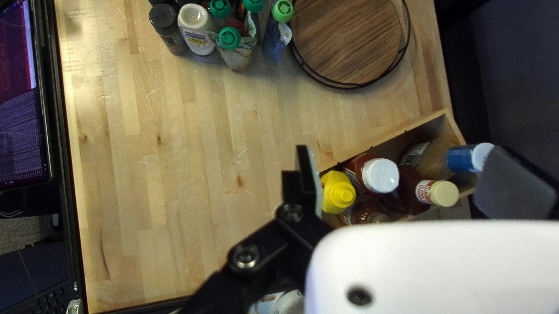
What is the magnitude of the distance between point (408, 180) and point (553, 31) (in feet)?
1.457

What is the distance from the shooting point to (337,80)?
597 mm

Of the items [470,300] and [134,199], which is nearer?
[470,300]

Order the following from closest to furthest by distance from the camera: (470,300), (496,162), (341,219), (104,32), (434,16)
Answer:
(470,300), (496,162), (341,219), (104,32), (434,16)

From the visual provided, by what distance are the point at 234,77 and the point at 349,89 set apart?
22.9 cm

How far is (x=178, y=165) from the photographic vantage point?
1.926 feet

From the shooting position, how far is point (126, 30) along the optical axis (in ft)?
1.948

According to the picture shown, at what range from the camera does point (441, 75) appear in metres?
0.644

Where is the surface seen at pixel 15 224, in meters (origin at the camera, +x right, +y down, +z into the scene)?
(-1.198, 0.338, 1.420)

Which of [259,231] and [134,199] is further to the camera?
[134,199]

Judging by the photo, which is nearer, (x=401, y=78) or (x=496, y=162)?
(x=496, y=162)

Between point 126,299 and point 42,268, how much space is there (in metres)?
0.347

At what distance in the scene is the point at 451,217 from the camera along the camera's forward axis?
624 mm

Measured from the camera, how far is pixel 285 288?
1.885 feet

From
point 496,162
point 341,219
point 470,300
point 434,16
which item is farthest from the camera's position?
point 434,16

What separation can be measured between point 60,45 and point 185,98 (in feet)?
0.837

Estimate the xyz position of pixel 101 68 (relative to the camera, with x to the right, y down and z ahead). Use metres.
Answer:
(-0.330, -0.161, 0.586)

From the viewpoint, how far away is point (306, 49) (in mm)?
596

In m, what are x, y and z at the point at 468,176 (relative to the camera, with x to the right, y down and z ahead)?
(0.319, 0.039, 0.500)

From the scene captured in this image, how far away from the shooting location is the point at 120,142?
580 millimetres

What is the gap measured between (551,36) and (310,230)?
75.9cm

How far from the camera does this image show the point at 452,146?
19.08 inches

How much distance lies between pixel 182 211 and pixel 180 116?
0.183m
